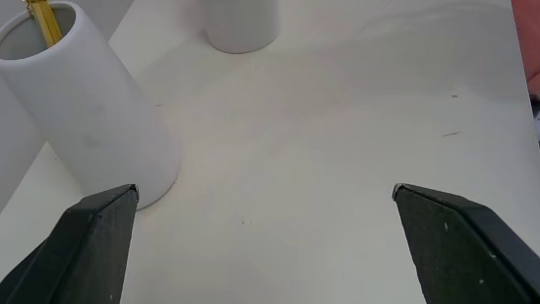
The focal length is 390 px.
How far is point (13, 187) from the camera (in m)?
0.353
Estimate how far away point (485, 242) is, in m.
0.068
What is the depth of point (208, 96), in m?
0.352
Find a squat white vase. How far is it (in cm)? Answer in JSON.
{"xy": [74, 86], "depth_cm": 21.7}
